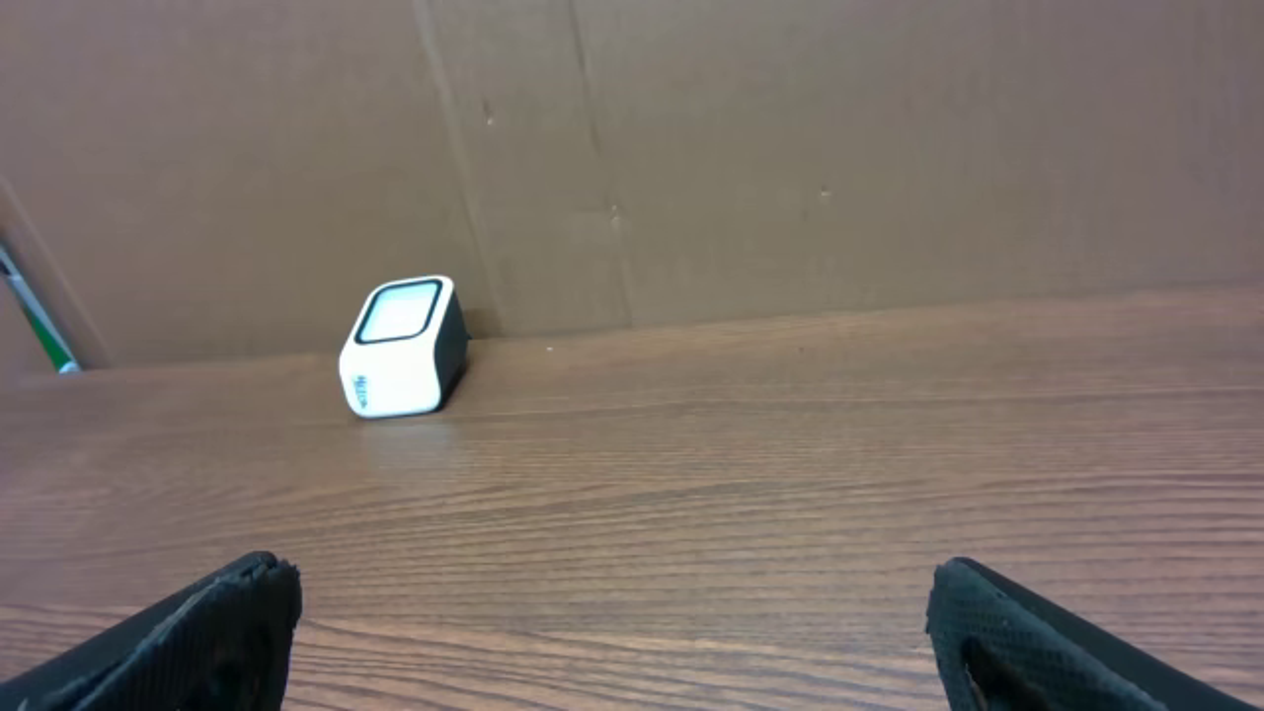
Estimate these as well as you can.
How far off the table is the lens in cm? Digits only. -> 25.7
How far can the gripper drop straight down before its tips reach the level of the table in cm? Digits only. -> 18.6
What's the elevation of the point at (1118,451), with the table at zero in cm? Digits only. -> 0.0
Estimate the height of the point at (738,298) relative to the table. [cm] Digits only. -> 2.1
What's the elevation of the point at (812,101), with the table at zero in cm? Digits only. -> 19.2
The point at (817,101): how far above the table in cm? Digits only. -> 19.2
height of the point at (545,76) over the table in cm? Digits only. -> 24.8
